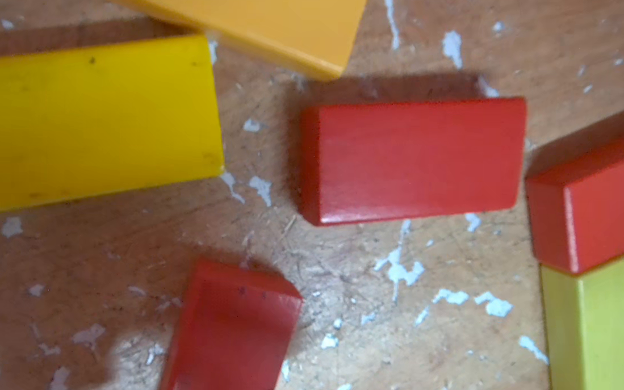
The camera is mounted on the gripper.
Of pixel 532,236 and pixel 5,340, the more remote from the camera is pixel 532,236.
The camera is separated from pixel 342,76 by 11.3 centimeters.
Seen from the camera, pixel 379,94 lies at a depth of 11.8 centimeters.
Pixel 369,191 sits 10.5 centimeters from the camera.
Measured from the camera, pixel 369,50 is 11.5 centimeters away.
